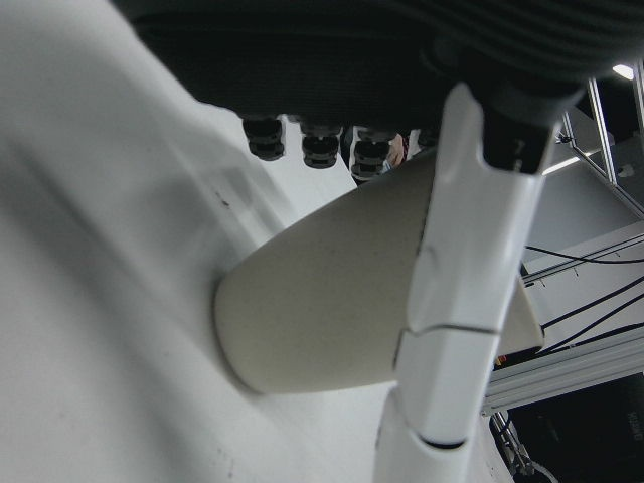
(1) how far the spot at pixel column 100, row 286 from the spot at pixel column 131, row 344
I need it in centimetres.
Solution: around 1.9 cm
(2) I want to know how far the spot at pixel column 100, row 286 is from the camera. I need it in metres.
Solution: around 0.132 m
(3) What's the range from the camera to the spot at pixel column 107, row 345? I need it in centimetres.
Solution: around 12.7 cm
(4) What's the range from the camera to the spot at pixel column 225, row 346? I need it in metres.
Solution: around 0.168 m
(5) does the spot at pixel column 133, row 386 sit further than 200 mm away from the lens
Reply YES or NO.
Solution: NO
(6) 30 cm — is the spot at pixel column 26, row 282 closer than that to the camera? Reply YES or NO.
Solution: YES
